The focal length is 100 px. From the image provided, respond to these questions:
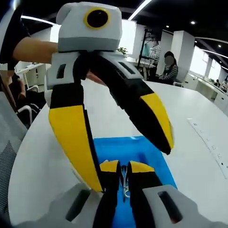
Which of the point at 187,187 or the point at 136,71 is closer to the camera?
the point at 136,71

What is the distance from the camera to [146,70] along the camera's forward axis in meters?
2.038

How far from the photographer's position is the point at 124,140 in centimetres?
17.6

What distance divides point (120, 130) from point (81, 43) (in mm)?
224

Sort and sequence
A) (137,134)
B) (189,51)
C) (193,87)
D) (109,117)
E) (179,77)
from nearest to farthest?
1. (137,134)
2. (109,117)
3. (179,77)
4. (193,87)
5. (189,51)

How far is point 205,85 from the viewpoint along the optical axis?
75.30 inches

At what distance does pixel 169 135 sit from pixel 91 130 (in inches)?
8.65

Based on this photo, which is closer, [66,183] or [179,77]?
[66,183]

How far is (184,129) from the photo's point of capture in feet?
0.924

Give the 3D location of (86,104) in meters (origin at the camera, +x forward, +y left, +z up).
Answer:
(0.361, 0.101, 0.034)

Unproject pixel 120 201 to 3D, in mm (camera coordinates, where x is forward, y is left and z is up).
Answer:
(119, -5, -145)

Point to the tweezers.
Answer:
(124, 183)

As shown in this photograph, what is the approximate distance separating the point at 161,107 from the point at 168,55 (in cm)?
217.4

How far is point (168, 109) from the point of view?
0.376 m

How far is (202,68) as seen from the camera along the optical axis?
331.0 centimetres

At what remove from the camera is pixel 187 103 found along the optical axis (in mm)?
454

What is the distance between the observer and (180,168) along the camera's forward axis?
0.166m

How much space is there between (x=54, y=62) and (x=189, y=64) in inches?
187.79
